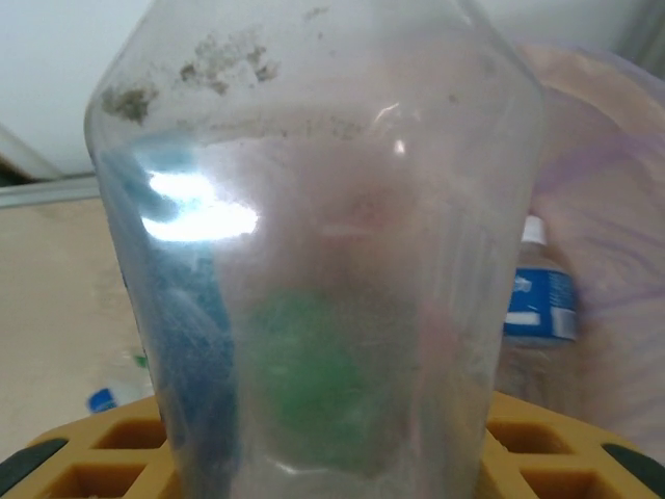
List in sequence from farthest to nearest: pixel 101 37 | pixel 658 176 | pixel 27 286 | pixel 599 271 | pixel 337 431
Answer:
pixel 27 286 > pixel 101 37 > pixel 599 271 > pixel 658 176 > pixel 337 431

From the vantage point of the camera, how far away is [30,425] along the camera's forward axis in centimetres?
50.3

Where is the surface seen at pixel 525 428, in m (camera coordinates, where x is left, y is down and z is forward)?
(-0.034, 0.032, 0.071)

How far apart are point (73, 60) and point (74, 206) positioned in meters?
0.23

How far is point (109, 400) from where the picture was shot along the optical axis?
1.514ft

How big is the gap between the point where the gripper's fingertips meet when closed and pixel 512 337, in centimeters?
21.6

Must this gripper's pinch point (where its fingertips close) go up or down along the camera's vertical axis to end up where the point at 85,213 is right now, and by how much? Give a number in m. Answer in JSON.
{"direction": "up", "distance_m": 0.087}

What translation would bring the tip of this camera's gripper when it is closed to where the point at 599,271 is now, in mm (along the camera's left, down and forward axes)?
(-167, -18, 159)

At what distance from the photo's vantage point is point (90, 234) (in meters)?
0.62

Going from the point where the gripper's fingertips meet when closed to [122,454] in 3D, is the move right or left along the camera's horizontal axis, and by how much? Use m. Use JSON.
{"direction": "left", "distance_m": 0.032}

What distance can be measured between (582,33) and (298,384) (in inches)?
23.62

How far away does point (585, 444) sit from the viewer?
6.2 centimetres

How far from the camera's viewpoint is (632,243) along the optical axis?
0.22 meters

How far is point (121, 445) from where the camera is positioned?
0.07 m

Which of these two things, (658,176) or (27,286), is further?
(27,286)

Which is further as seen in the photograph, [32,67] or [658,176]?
[32,67]

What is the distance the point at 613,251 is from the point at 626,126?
0.230 feet

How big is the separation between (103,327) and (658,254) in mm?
589

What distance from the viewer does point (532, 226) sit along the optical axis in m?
0.30

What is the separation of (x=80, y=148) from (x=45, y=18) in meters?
0.26

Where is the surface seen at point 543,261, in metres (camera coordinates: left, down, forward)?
(-0.149, 0.010, 0.283)

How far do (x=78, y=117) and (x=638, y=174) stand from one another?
72.6cm

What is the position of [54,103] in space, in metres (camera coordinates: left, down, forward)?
(0.418, -0.217, 0.614)

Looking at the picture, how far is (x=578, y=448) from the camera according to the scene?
0.201 ft

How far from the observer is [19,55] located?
1.773ft

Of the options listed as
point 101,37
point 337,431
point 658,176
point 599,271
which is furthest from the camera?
point 101,37

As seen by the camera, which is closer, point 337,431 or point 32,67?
point 337,431
